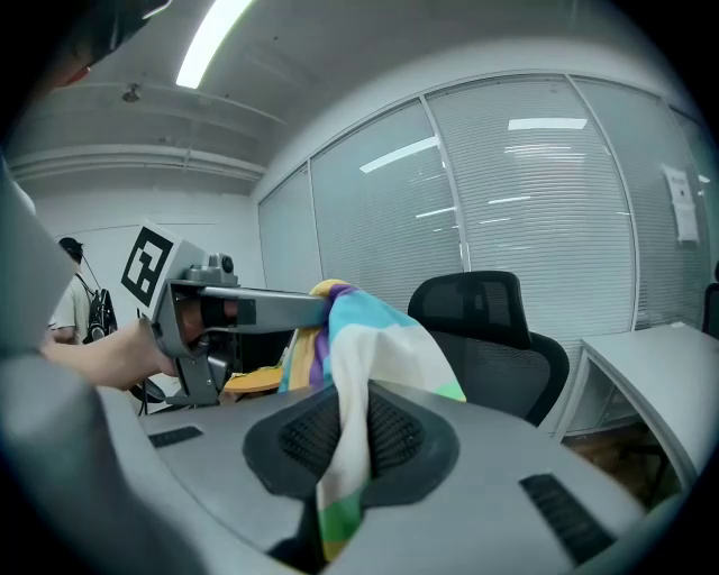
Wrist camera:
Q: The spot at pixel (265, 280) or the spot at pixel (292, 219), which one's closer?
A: The spot at pixel (292, 219).
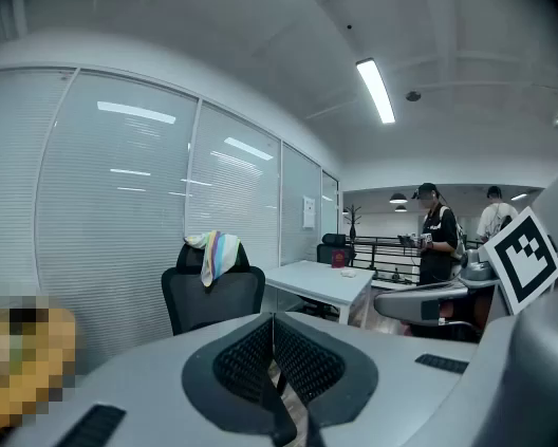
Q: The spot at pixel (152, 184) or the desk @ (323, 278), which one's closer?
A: The spot at pixel (152, 184).
